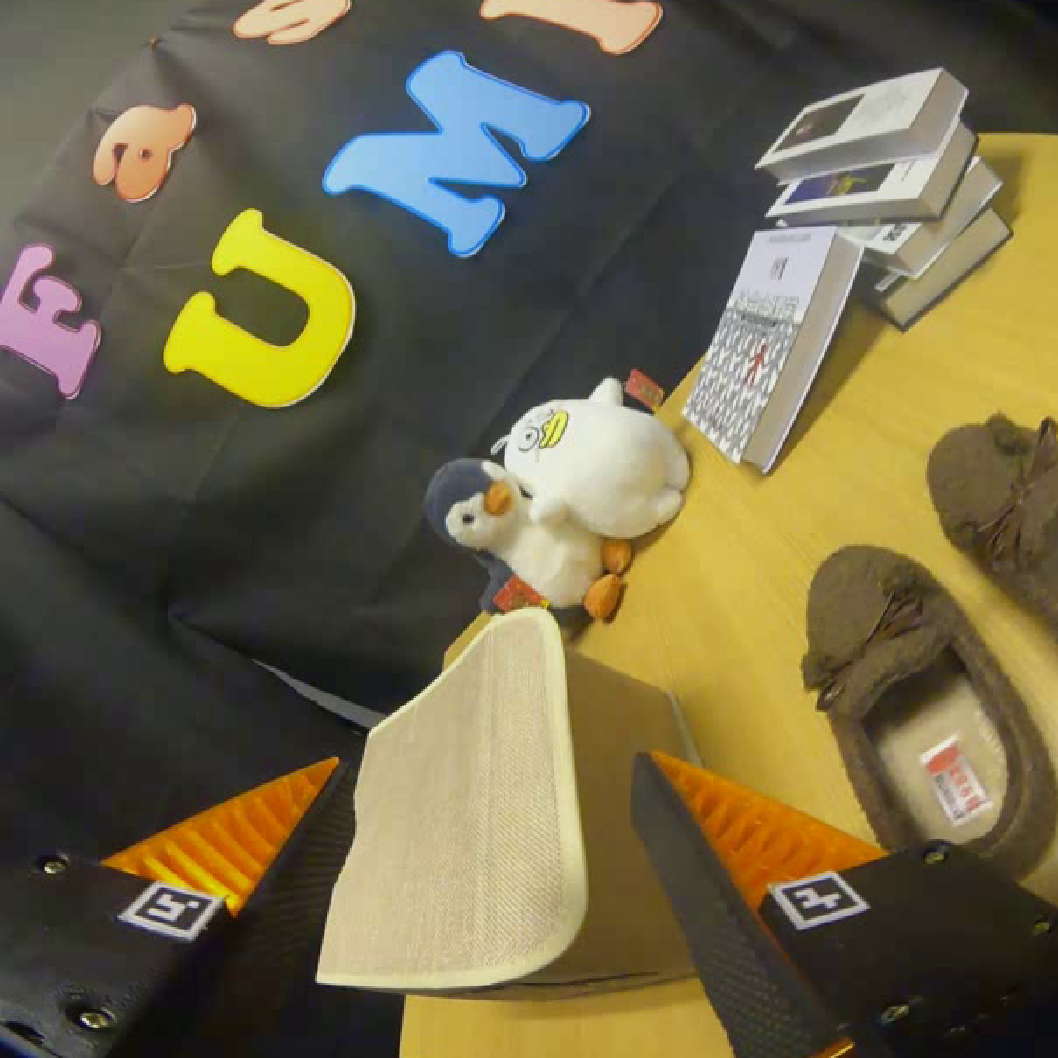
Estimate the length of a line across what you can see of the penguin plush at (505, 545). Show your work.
True size ≈ 23.7 cm
Edge pixels: (425, 498), (615, 611)
Size in pixels = √((615 − 425)² + (611 − 498)²) = 221 px
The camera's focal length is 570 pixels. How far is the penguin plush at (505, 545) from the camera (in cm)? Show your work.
Distance from the camera = focal length × true size ÷ size in pixels = 570 × 23.7 ÷ 221 = 61.1 cm
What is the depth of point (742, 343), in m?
0.50
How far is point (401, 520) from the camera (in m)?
0.99
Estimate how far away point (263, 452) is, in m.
0.93
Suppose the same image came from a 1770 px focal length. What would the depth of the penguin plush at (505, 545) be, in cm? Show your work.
Distance from the camera = focal length × true size ÷ size in pixels = 1770 × 23.7 ÷ 221 = 189.8 cm
